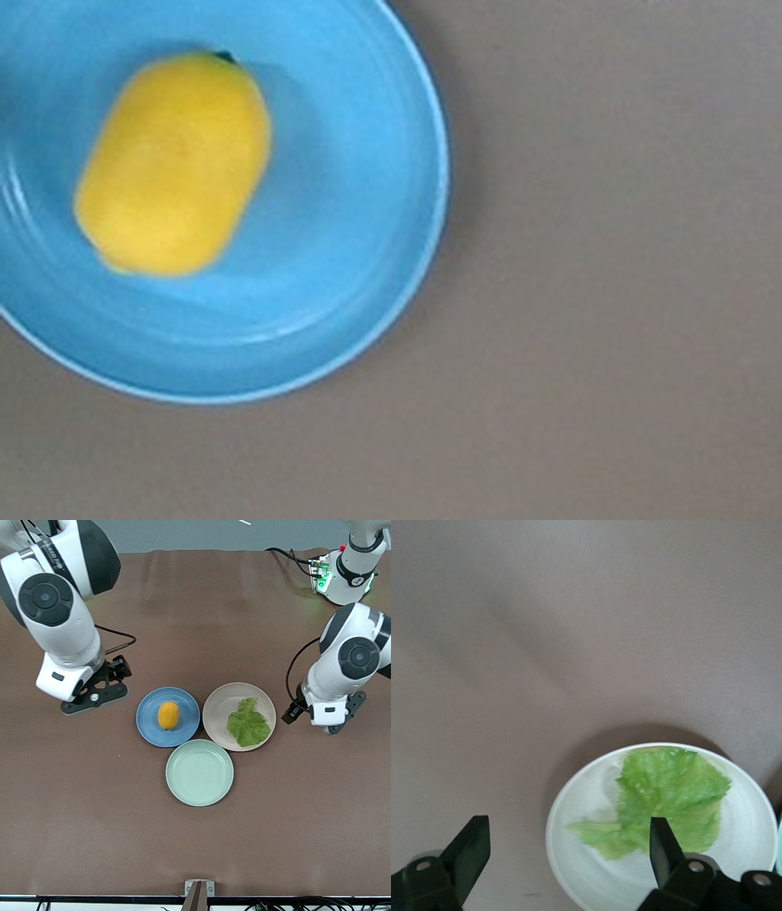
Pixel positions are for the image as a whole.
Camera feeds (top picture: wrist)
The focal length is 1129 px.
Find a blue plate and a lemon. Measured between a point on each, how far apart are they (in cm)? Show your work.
Blue plate: at (353, 196), depth ≈ 45.1 cm
Lemon: at (173, 164), depth ≈ 39.1 cm
Difference across the image ≈ 5.3 cm
Depth difference = 45.1 − 39.1 = 6.0 cm
Straight-line distance = √(difference across the image² + depth difference²) = √(5.3² + 6.0²) = 8.0 cm
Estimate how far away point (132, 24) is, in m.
0.430
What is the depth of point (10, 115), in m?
0.430
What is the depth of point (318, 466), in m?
0.491
